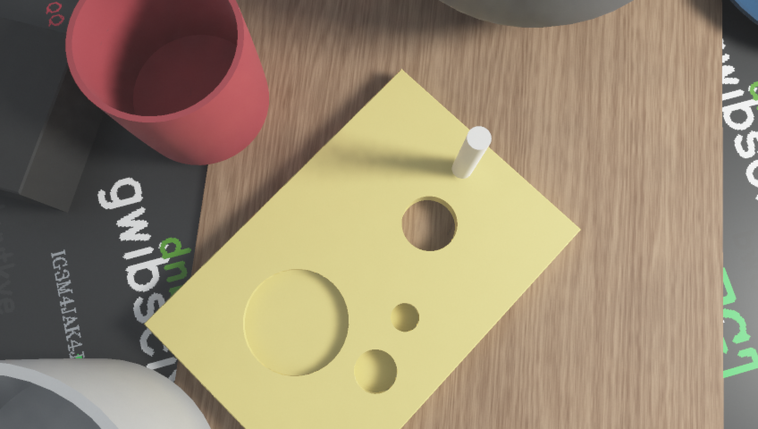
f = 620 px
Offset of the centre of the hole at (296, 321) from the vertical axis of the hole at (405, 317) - 0.051 metres
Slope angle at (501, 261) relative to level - 0°
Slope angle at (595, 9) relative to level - 85°
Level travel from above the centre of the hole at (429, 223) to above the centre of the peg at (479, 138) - 0.032 metres
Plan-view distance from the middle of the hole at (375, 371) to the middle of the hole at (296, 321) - 0.044 metres
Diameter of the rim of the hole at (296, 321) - 0.050 metres
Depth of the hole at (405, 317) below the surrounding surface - 0.007 metres
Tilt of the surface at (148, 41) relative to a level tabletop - 88°
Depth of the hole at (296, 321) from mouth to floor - 0.004 metres
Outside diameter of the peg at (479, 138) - 0.010 metres
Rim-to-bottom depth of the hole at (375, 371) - 0.007 metres
